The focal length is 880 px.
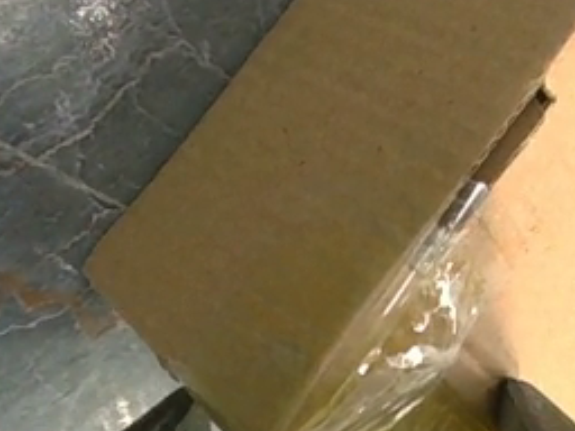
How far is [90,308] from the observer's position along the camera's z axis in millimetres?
150

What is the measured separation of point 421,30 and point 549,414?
0.191 ft

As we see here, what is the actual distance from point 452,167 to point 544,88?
17 mm

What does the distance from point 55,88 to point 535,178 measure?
0.070m

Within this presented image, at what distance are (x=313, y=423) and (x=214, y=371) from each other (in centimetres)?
1.6

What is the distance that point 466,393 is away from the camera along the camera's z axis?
0.132 meters

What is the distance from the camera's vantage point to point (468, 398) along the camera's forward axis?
133 millimetres

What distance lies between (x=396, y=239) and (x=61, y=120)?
54 millimetres

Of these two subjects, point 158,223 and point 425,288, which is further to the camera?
point 158,223

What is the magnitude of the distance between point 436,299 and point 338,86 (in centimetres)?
3.6

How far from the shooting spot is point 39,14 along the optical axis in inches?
5.00

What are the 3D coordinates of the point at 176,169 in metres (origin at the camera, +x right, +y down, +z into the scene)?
(-0.017, -0.007, 0.142)

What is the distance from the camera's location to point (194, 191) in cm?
13.7

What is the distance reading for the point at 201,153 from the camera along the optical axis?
14.1 centimetres

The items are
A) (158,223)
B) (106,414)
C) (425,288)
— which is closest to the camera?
(425,288)

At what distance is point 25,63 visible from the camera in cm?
12.8

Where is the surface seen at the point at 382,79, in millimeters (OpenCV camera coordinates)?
(14, -19, 127)

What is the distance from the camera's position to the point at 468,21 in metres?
0.124

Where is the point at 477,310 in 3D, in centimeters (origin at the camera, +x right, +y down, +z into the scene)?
(2.7, 1.4, 12.5)

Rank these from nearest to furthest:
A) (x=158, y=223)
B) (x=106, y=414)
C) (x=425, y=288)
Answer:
(x=425, y=288)
(x=158, y=223)
(x=106, y=414)

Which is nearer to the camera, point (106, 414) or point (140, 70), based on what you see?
point (140, 70)

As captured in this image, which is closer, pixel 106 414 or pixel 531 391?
pixel 531 391

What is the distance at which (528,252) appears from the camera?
127 millimetres
